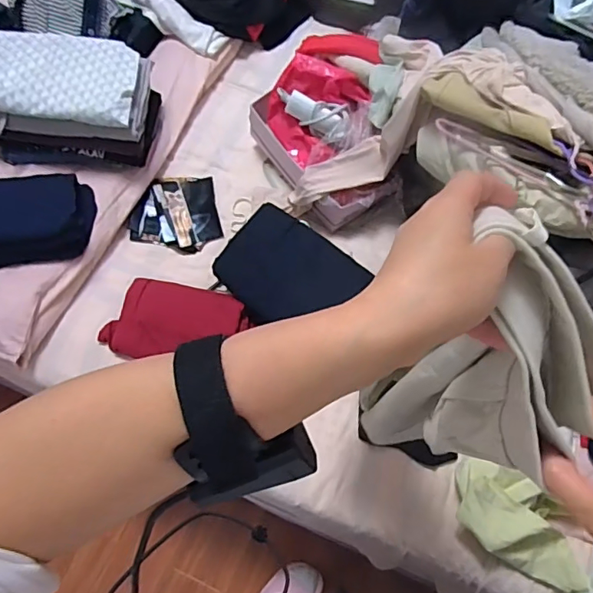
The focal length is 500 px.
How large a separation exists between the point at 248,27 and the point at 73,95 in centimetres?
51.1

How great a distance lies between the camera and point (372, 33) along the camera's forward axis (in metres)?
1.357

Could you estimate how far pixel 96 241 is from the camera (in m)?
1.054

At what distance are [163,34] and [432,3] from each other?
652mm

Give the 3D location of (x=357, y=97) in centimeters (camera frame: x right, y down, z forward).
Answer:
(12.7, -39.9, 107.1)

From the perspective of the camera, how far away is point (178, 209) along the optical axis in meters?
1.109

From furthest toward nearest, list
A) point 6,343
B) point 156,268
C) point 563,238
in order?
point 156,268
point 6,343
point 563,238

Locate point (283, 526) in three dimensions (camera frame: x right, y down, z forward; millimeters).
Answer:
(-34, 596, 1237)

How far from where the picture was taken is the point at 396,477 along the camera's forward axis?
83.6 cm

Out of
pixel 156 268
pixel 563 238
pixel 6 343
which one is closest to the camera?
pixel 563 238

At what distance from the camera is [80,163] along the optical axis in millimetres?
1122

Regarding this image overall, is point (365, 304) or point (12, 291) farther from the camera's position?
point (12, 291)

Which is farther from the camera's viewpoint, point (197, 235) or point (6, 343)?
point (197, 235)

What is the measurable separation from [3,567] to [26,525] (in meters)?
0.017

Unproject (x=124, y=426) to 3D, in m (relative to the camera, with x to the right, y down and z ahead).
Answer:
(-0.073, 0.056, 0.211)

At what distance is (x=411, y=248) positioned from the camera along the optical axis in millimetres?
245

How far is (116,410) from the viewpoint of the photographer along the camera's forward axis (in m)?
0.213

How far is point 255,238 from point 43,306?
16.55 inches

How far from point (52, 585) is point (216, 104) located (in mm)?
1229

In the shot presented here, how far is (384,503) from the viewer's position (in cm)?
82.9

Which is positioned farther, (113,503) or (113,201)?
(113,201)

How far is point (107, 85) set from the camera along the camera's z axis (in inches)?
40.54

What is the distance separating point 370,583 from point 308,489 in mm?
524
